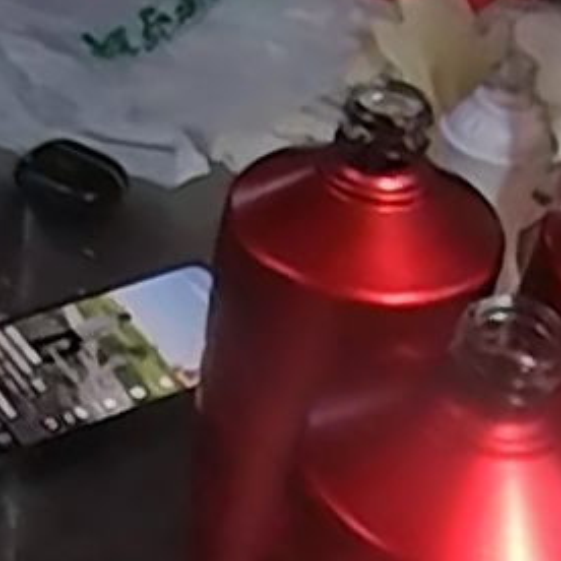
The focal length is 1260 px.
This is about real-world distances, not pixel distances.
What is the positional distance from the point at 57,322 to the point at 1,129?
20.3cm

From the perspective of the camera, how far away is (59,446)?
53.1 cm

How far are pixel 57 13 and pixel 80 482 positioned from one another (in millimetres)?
409

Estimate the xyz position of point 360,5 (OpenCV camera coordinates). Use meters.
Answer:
(0.045, -0.158, 0.740)

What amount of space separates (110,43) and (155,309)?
25.9cm

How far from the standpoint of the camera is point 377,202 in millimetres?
368

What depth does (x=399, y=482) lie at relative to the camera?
0.300 metres

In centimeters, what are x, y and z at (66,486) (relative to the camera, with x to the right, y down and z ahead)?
(-9.0, 8.6, 51.9)

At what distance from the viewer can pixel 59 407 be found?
543 mm

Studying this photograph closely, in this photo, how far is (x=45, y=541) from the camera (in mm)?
497

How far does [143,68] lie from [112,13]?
0.067 m

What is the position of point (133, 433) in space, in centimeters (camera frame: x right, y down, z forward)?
(-6.4, 6.7, 54.2)

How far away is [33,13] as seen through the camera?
830 mm

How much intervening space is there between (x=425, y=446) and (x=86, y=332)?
1.042 feet

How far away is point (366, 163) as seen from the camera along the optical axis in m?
0.372

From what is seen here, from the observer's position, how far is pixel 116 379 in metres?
0.568

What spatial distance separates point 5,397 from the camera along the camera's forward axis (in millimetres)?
544
